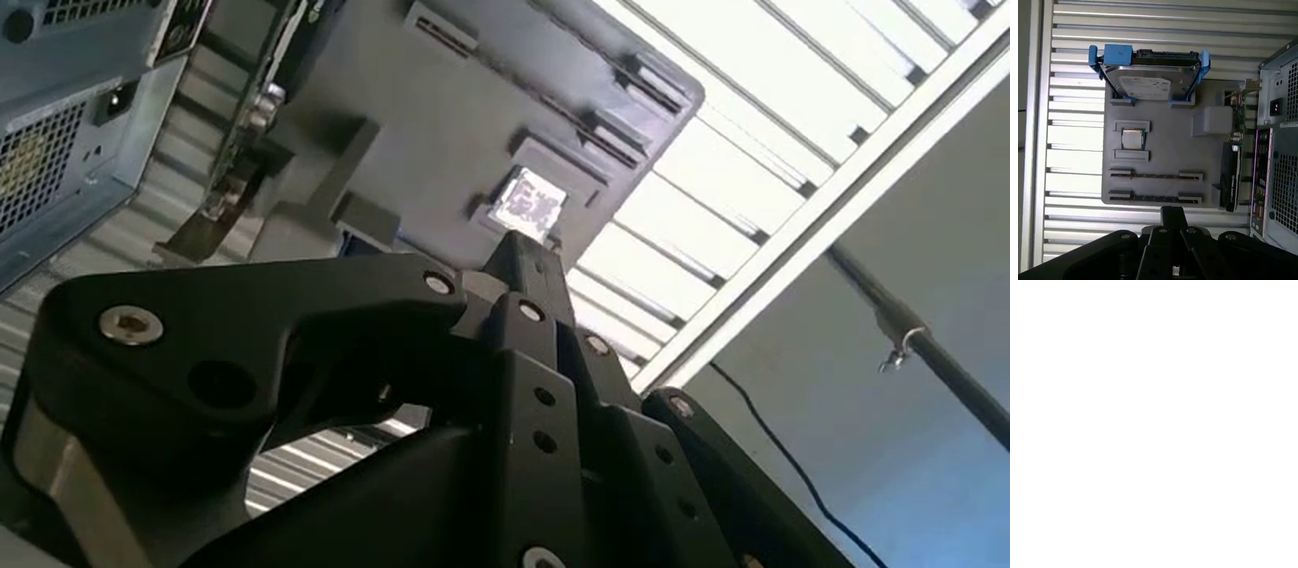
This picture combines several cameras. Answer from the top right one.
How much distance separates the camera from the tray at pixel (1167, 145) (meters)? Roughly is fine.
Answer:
Estimated at 0.37 m.
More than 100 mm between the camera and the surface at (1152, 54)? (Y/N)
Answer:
Y
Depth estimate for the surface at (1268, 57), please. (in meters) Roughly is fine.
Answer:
That's 0.38 m.
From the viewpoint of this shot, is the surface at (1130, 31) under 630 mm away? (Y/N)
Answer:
Y
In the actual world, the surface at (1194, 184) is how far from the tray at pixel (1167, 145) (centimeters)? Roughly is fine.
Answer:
roughly 8 cm
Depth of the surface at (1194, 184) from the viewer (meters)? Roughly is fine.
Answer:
Somewhere near 0.37 m.
